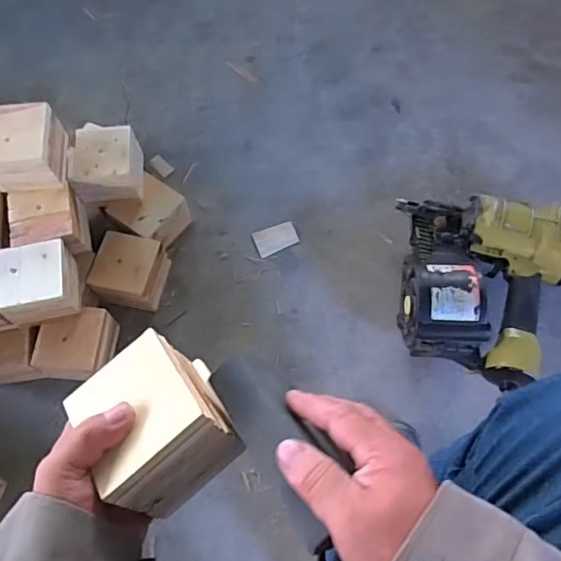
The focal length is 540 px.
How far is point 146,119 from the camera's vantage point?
3.500ft

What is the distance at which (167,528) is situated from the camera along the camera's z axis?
0.756 metres

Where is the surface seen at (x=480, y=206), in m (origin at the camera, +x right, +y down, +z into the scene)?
(0.310, -0.115, 0.845)

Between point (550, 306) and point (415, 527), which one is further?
point (550, 306)

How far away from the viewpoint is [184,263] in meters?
0.928

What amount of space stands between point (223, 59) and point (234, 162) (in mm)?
262

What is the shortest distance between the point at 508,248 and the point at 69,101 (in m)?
0.883

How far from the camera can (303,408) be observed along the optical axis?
375 millimetres

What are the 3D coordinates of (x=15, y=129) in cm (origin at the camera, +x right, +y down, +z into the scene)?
(-37.1, -21.1, 76.3)

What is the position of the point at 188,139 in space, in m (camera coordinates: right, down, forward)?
(-0.176, -0.269, 1.039)

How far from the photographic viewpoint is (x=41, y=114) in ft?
2.524

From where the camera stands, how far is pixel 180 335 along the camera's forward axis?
866 millimetres

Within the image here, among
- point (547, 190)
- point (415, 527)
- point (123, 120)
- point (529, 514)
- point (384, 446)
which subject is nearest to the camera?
point (415, 527)

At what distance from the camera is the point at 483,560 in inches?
11.40

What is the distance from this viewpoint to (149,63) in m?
1.130

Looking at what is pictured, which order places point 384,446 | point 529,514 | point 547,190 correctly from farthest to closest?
point 547,190, point 529,514, point 384,446

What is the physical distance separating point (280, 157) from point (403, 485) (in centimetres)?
76.9

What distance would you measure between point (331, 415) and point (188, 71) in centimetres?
94.6

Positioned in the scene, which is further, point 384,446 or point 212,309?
point 212,309

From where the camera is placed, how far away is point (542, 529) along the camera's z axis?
356 mm

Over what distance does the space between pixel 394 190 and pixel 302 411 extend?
671mm

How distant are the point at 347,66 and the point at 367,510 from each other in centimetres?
96.7

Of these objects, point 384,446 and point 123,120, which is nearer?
point 384,446
